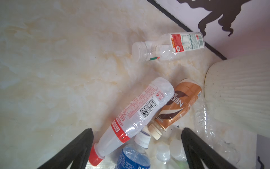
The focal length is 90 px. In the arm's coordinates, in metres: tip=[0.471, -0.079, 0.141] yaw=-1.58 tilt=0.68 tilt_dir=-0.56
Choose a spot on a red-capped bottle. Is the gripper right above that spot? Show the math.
Red-capped bottle: at (136, 117)
Going straight down, the gripper lands at: (113, 110)
Error right in the image ≈ 0.034 m
Error up in the image ≈ -0.005 m
Image right, in the arm's axes = (cos(yaw), sin(yaw)) = (cos(-1.58), sin(-1.58)) = (-0.009, -1.000)
Image up, in the arm's axes = (-sin(yaw), cos(yaw)) = (1.000, -0.009)
Move = error right × image right + error up × image up = 0.034 × (-0.009, -1.000) + (-0.005) × (1.000, -0.009) = (-0.005, -0.034) m
Target = tip + move = (0.471, -0.079) + (-0.005, -0.034) = (0.466, -0.113) m
Distance to move = √((-0.005)² + (-0.034)²) = 0.034 m
Lined up (within 0.02 m)? 0.034 ≥ 0.02, so no
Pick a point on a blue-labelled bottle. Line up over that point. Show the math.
Blue-labelled bottle: at (134, 159)
Going straight down, the gripper lands at: (113, 110)
Error right in the image ≈ 0.032 m
Error up in the image ≈ -0.075 m
Image right, in the arm's axes = (cos(yaw), sin(yaw)) = (cos(-1.58), sin(-1.58)) = (-0.009, -1.000)
Image up, in the arm's axes = (-sin(yaw), cos(yaw)) = (1.000, -0.009)
Move = error right × image right + error up × image up = 0.032 × (-0.009, -1.000) + (-0.075) × (1.000, -0.009) = (-0.075, -0.031) m
Target = tip + move = (0.471, -0.079) + (-0.075, -0.031) = (0.396, -0.110) m
Distance to move = √((-0.075)² + (-0.031)²) = 0.081 m
Lined up before the move (within 0.02 m)? 0.081 ≥ 0.02, so no
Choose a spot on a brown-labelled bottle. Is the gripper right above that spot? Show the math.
Brown-labelled bottle: at (178, 105)
Going straight down, the gripper lands at: (113, 110)
Error right in the image ≈ 0.143 m
Error up in the image ≈ 0.009 m
Image right, in the arm's axes = (cos(yaw), sin(yaw)) = (cos(-1.58), sin(-1.58)) = (-0.009, -1.000)
Image up, in the arm's axes = (-sin(yaw), cos(yaw)) = (1.000, -0.009)
Move = error right × image right + error up × image up = 0.143 × (-0.009, -1.000) + 0.009 × (1.000, -0.009) = (0.008, -0.143) m
Target = tip + move = (0.471, -0.079) + (0.008, -0.143) = (0.479, -0.222) m
Distance to move = √(0.008² + (-0.143)²) = 0.143 m
Lined up (within 0.02 m)? 0.143 ≥ 0.02, so no
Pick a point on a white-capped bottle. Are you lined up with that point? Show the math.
White-capped bottle: at (175, 47)
Going straight down, the gripper lands at: (113, 110)
Error right in the image ≈ 0.126 m
Error up in the image ≈ 0.133 m
Image right, in the arm's axes = (cos(yaw), sin(yaw)) = (cos(-1.58), sin(-1.58)) = (-0.009, -1.000)
Image up, in the arm's axes = (-sin(yaw), cos(yaw)) = (1.000, -0.009)
Move = error right × image right + error up × image up = 0.126 × (-0.009, -1.000) + 0.133 × (1.000, -0.009) = (0.132, -0.127) m
Target = tip + move = (0.471, -0.079) + (0.132, -0.127) = (0.603, -0.206) m
Distance to move = √(0.132² + (-0.127)²) = 0.183 m
Lined up (within 0.02 m)? 0.183 ≥ 0.02, so no
